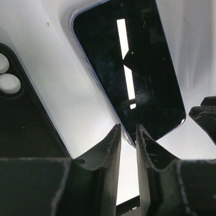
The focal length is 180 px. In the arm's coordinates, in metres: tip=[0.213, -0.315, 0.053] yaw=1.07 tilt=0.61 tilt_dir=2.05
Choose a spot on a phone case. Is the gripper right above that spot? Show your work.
Phone case: at (10, 120)
Where the gripper would land: (115, 113)
Offset right in the image ~ -0.090 m
Offset up in the image ~ 0.006 m (as if seen from straight overhead; perspective puts the point's pixel below the landing spot)
Image right, in the arm's axes = (cos(yaw), sin(yaw)) = (cos(1.07), sin(1.07)) = (0.480, 0.877)
Image up, in the arm's axes = (-sin(yaw), cos(yaw)) = (-0.877, 0.480)
Move = offset right * image right + offset up * image up = -0.090 * (0.480, 0.877) + 0.006 * (-0.877, 0.480) = (-0.048, -0.076) m
Target = tip + move = (0.213, -0.315) + (-0.048, -0.076) = (0.165, -0.391) m
Length of the move = sqrt((-0.048)**2 + (-0.076)**2) = 0.090 m
Lined up (within 0.02 m)? 0.090 >= 0.02, so no
